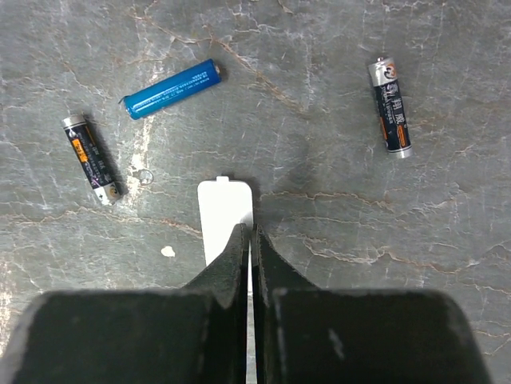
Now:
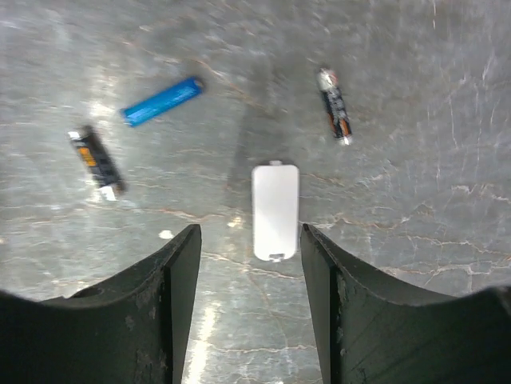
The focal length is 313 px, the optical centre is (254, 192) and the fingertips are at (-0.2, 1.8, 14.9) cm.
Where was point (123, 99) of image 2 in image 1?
[129, 85]
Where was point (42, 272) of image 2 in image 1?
[27, 280]
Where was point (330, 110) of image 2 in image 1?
[384, 113]
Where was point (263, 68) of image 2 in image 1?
[301, 55]
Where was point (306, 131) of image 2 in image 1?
[351, 138]
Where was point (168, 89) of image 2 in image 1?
[181, 74]
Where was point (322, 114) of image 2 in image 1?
[372, 118]
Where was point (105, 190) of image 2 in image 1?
[100, 191]
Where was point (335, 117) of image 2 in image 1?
[391, 122]
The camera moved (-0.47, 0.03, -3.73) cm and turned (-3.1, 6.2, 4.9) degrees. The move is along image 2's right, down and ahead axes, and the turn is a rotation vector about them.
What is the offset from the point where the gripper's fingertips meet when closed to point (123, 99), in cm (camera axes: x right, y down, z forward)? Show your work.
Same point in image 1: (129, 85)
Lens distortion: small
With the camera's turn undone = (129, 85) rotated by (3.1, -6.2, -4.9) degrees = (74, 73)
Parallax in x = 74 − 123 = -49 px
Pixels from centre = 74 − 254 = -180 px
Depth = (focal length × move right − pixels from centre × move ahead) ÷ parallax = (313 × (-0.47) − (-180) × (-3.73)) ÷ (-49) = (-147.11 − 671.4) ÷ (-49) = -818.51 ÷ (-49) = 16.7 cm
Right of the camera = (x − centre x) × depth ÷ focal length = (123 − 254) × 16.7 ÷ 313 = -7.0 cm
Down from the camera = (y − centre y) × depth ÷ focal length = (99 − 192) × 16.7 ÷ 313 = -5.0 cm
Offset = (right, down, depth) − fingertips = (-7.0, -5.0, 16.7) − (-0.2, 1.8, 14.9) = (-6.8, -6.8, 1.8) cm
Would the fingertips close on that exact spot? no
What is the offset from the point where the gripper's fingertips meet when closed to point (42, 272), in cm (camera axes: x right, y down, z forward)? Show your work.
Same point in image 1: (27, 280)
Lens distortion: small
With the camera's turn undone = (27, 280) rotated by (3.1, -6.2, -4.9) degrees = (-16, 291)
Parallax in x = -16 − 42 = -58 px
Pixels from centre = -16 − 254 = -270 px
Depth = (focal length × move right − pixels from centre × move ahead) ÷ parallax = (313 × (-0.47) − (-270) × (-3.73)) ÷ (-58) = (-147.11 − 1007.1) ÷ (-58) = -1154.21 ÷ (-58) = 19.9 cm
Right of the camera ≈ -13.6 cm
Down from the camera ≈ 5.2 cm
Offset = (right, down, depth) − fingertips = (-13.6, 5.2, 19.9) − (-0.2, 1.8, 14.9) = (-13.4, 3.4, 5.0) cm
Would the fingertips close on that exact spot? no
